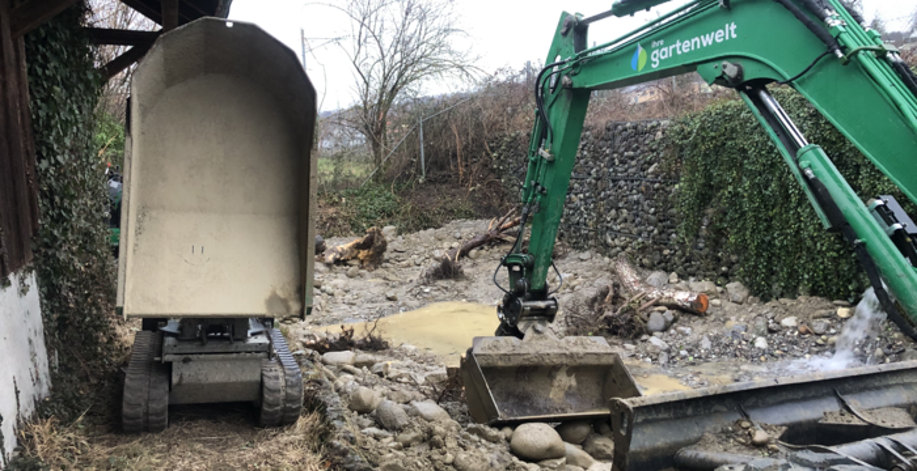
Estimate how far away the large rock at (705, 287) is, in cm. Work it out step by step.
Edge pixels: (689, 285), (718, 289)
Physical size: about 41.1 cm
Apparent size = sqrt((718 - 689)^2 + (289 - 285)^2) = 29 px
Focal length: about 670 px
Depth = focal length * physical size / apparent size = 670 * 41.1 / 29 = 949.6 cm
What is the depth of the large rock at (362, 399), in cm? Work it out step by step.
Edge pixels: (348, 399), (380, 399)
Physical size: about 23.4 cm
Apparent size = 380 - 348 = 32 px
Depth = focal length * physical size / apparent size = 670 * 23.4 / 32 = 489.9 cm
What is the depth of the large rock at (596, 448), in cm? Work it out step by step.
Edge pixels: (582, 446), (614, 446)
Physical size: about 22.4 cm
Apparent size = 614 - 582 = 32 px
Depth = focal length * physical size / apparent size = 670 * 22.4 / 32 = 469.0 cm
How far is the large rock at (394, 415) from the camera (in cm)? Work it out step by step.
Edge pixels: (375, 416), (408, 416)
Physical size: about 22.9 cm
Apparent size = 408 - 375 = 33 px
Depth = focal length * physical size / apparent size = 670 * 22.9 / 33 = 464.9 cm
